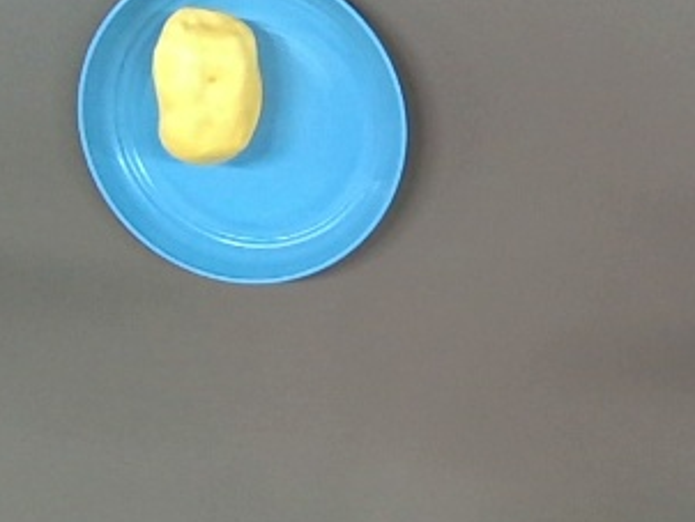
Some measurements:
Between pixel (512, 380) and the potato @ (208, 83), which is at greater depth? pixel (512, 380)
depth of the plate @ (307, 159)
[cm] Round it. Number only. 57
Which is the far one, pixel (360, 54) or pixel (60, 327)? pixel (60, 327)
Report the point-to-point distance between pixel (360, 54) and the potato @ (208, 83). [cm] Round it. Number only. 9
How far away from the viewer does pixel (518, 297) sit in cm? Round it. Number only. 58
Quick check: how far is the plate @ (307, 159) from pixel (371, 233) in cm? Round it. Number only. 6
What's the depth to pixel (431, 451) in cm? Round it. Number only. 62
